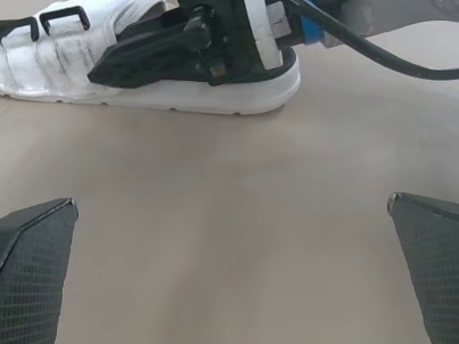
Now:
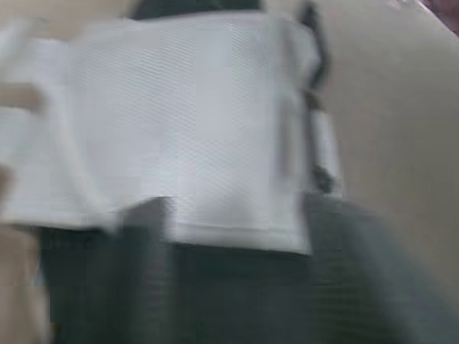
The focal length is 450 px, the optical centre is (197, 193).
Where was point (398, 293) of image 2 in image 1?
on the gripper
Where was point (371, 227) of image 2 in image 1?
on the gripper
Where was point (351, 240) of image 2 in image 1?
on the gripper
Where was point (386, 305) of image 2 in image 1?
on the gripper
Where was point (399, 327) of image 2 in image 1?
on the gripper
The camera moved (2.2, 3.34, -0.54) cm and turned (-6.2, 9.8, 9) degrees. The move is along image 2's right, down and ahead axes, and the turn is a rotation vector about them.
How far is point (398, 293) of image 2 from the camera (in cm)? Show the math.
Same point in image 1: it moves with the camera, so can't triangulate
Estimated depth ≈ 6.2 cm
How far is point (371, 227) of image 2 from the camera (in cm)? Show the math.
Same point in image 1: it moves with the camera, so can't triangulate
Estimated depth ≈ 7.6 cm
